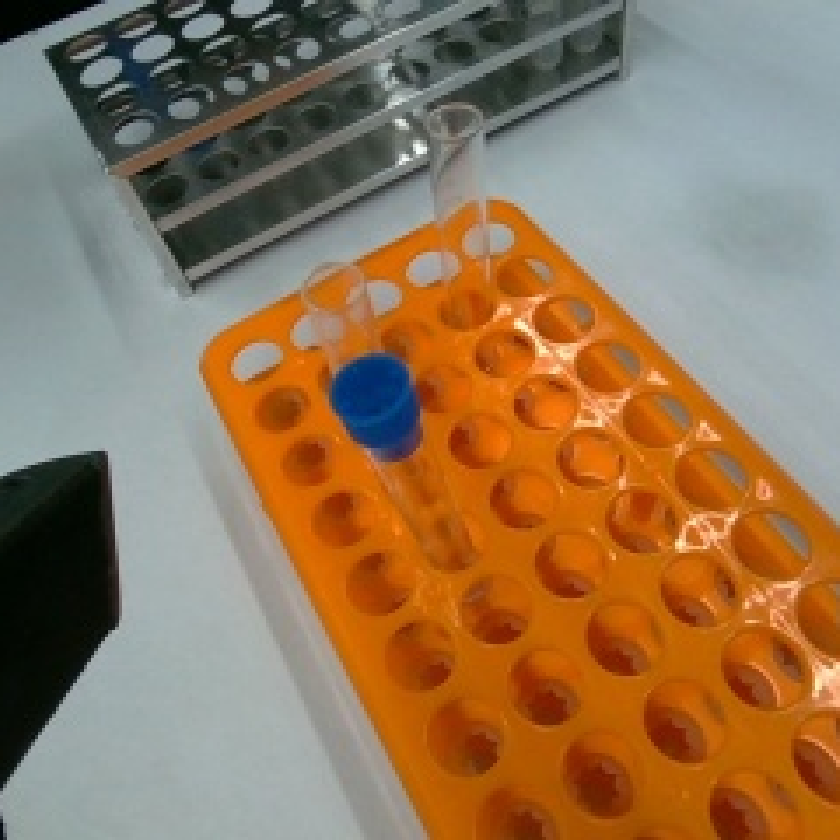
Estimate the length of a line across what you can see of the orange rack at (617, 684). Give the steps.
True size ≈ 12.4 cm
Edges: (387, 748), (789, 480)
Apparent size = √((789 − 387)² + (748 − 480)²) = 483 px
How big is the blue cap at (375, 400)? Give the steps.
True size ≈ 2.1 cm
Edges: (357, 363), (404, 457)
Apparent size = √((404 − 357)² + (457 − 363)²) = 105 px
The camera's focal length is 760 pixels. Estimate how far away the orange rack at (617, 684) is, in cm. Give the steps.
Distance from the camera = focal length × true size / apparent size = 760 × 12.4 / 483 = 19.5 cm
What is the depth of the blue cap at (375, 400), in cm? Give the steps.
Distance from the camera = focal length × true size / apparent size = 760 × 2.1 / 105 = 15.2 cm
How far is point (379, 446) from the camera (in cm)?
14.9
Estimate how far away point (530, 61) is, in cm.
35.4
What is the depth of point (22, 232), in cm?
38.4
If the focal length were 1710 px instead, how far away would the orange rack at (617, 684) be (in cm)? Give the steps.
Distance from the camera = focal length × true size / apparent size = 1710 × 12.4 / 483 = 43.9 cm
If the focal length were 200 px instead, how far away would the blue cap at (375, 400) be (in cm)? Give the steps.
Distance from the camera = focal length × true size / apparent size = 200 × 2.1 / 105 = 4.0 cm
